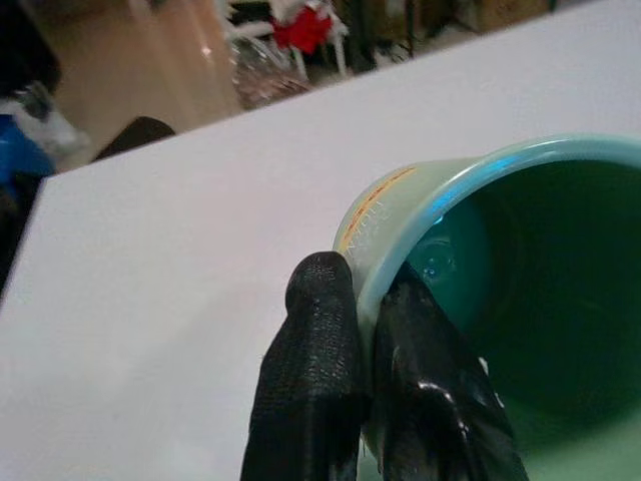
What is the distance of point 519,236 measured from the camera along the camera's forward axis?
0.450 feet

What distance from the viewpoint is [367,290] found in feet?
0.240

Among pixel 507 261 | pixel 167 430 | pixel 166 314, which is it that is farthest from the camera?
pixel 166 314

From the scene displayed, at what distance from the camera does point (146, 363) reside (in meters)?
0.271

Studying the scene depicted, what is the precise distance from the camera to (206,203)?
370mm

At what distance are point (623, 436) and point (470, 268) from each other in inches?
2.62

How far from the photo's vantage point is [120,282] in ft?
1.074

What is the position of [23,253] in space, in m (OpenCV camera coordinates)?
(-0.283, 0.012, 0.385)

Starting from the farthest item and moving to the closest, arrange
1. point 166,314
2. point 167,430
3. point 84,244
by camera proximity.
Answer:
point 84,244 > point 166,314 > point 167,430

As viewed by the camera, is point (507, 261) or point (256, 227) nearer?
point (507, 261)

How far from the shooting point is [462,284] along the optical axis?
0.488ft

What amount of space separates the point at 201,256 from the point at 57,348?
0.121 metres

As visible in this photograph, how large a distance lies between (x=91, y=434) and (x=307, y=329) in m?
0.250

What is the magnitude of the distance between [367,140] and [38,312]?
0.314 meters

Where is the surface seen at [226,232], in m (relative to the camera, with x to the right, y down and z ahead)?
(-0.078, -0.006, 0.338)

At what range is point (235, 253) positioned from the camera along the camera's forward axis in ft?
1.047

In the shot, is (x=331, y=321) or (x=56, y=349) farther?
(x=56, y=349)

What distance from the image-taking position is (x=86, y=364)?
0.923 feet

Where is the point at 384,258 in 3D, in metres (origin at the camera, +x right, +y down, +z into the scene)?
(0.011, 0.003, 0.073)

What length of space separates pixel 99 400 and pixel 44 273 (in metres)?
0.159

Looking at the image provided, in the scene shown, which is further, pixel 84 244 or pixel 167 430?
pixel 84 244

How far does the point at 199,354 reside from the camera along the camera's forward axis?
0.266m

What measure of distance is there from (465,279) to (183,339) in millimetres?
201
